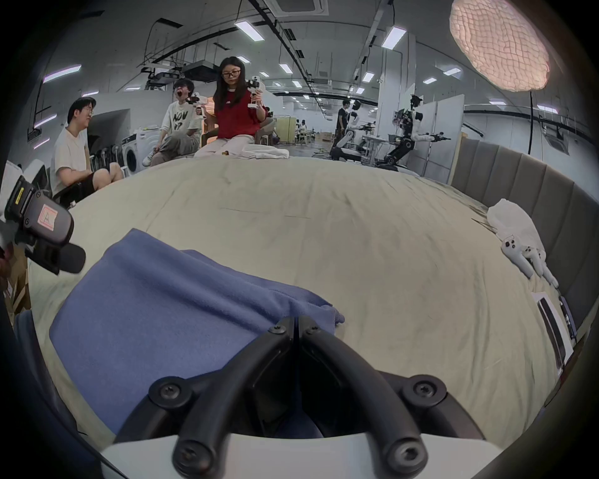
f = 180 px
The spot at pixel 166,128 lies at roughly 1.21m from the camera.
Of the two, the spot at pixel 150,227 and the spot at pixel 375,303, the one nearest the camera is the spot at pixel 375,303.
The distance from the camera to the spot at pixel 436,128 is 2.08m.
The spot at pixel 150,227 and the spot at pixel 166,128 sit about 1.81m from each other.
